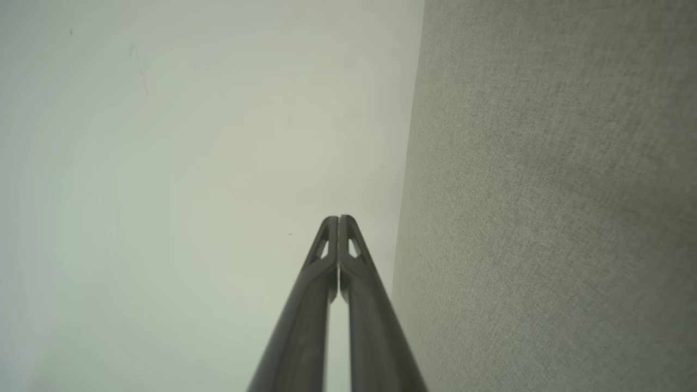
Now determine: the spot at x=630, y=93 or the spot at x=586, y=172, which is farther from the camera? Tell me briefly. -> The spot at x=586, y=172 is deeper.
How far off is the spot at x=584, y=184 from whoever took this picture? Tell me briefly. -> Looks like 13.8 centimeters.
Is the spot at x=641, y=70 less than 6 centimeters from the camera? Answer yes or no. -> no
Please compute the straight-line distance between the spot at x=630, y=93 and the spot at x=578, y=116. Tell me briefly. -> Just about 2.6 centimeters.
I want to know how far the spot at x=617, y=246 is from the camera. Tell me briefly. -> 12.3 centimeters or so.
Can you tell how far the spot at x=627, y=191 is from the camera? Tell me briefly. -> It's roughly 11.7 centimeters from the lens.
